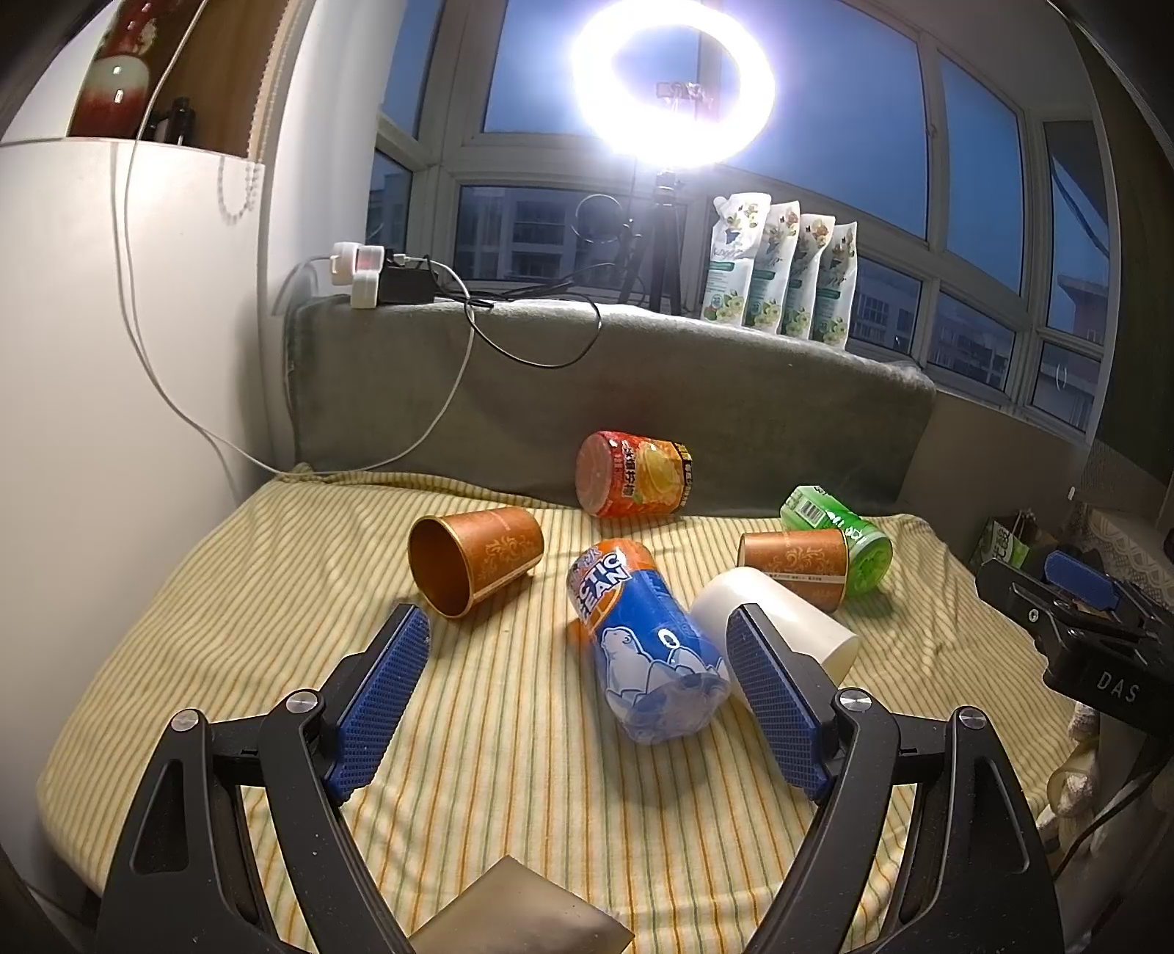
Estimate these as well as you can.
Operator: A robot ignoring depth compares the image sizes of the orange-red snack cup seen at (625, 475) and the white cup seen at (808, 630). Would it underestimate or overestimate the true size of the white cup seen at (808, 630) relative to the orange-red snack cup seen at (625, 475)?
Robot: Overestimate.
Operator: If a robot mixed up left and right and fetched what it thought was the right one of the orange-red snack cup seen at (625, 475) and the white cup seen at (808, 630) in this image, which would it bring, the orange-red snack cup seen at (625, 475) or the white cup seen at (808, 630)?
Robot: The orange-red snack cup.
Operator: Is the left half of the image free of the white cup seen at (808, 630)?
Robot: Yes.
